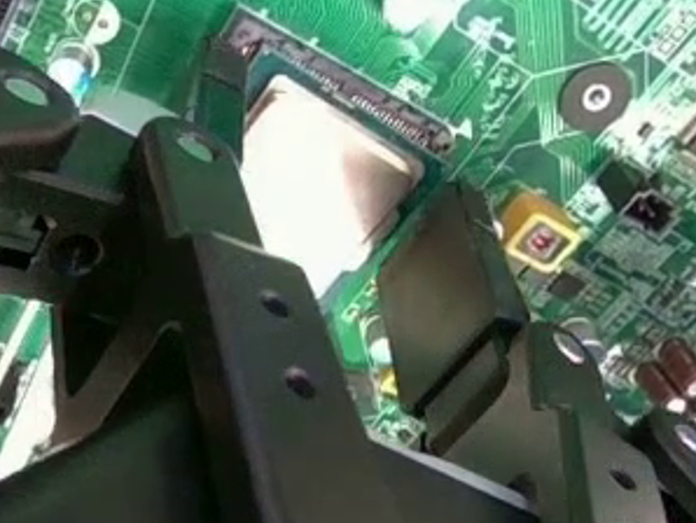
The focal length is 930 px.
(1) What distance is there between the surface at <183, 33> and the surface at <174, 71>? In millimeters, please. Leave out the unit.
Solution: 6
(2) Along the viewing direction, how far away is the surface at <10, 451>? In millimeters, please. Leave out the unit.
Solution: 161
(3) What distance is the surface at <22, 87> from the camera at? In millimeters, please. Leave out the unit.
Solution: 106
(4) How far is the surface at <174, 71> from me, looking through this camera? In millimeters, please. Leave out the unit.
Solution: 149
